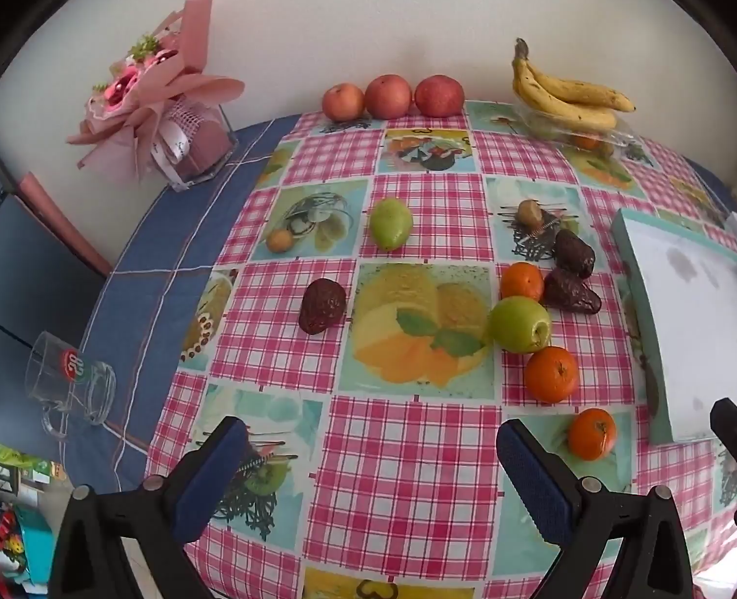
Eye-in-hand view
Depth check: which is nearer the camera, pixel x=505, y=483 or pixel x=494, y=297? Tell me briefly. pixel x=505, y=483
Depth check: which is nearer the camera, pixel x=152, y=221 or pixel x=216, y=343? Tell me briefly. pixel x=216, y=343
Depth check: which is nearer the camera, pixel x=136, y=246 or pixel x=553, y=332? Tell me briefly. pixel x=553, y=332
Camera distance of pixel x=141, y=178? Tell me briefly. 313 millimeters, roughly.
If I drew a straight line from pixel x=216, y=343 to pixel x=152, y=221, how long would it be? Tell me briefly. Around 347 millimeters.
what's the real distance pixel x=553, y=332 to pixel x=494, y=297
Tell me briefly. Best guess: 56 millimeters.
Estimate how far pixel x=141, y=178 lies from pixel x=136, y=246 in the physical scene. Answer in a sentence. I'd say 135 millimeters.
